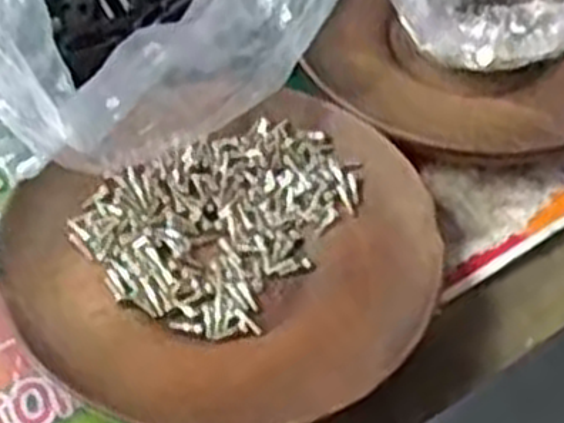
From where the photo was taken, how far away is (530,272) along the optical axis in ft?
1.002

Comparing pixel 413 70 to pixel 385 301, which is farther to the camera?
pixel 413 70

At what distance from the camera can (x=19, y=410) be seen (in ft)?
0.902

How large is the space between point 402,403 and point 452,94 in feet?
0.351

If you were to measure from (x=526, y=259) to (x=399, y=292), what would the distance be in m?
0.047

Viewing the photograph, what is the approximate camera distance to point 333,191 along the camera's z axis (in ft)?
1.013

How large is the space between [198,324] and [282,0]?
0.111 meters

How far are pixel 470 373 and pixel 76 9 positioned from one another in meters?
0.176

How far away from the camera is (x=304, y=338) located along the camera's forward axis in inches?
10.89

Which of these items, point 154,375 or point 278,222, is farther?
point 278,222

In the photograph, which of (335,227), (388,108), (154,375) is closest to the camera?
(154,375)

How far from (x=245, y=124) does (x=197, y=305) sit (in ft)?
0.227

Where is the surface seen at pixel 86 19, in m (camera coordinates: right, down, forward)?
(-0.064, -0.063, 0.357)

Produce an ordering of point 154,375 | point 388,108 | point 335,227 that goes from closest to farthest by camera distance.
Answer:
point 154,375 → point 335,227 → point 388,108

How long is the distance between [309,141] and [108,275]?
0.072 metres

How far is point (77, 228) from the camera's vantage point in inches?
11.69

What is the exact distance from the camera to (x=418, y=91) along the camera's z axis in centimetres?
34.0

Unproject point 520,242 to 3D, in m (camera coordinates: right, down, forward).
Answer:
(0.067, 0.009, 0.310)

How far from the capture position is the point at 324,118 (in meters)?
0.321

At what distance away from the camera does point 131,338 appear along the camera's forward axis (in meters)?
0.277

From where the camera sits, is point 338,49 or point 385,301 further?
point 338,49

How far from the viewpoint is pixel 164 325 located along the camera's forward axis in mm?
283

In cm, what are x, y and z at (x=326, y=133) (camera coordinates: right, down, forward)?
(1.3, -2.3, 32.0)
